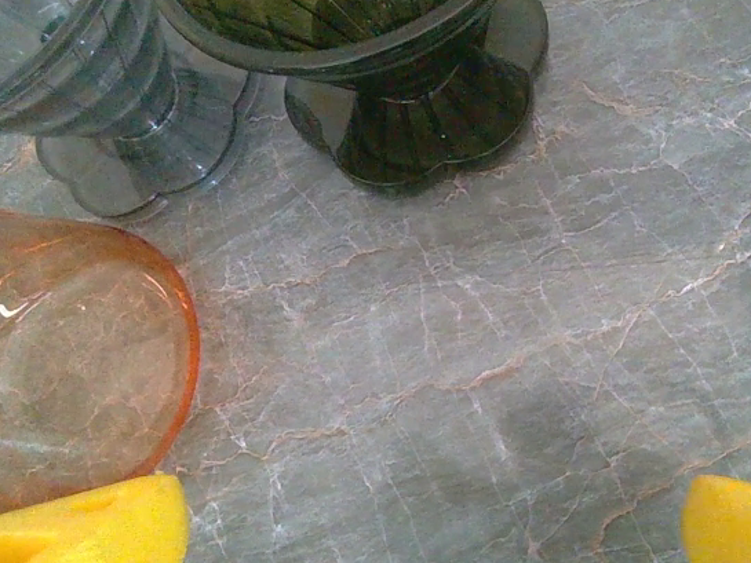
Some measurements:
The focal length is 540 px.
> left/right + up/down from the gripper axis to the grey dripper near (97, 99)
Left by 10.3 cm, up by 5.6 cm.
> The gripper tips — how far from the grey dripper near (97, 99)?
15.7 cm.
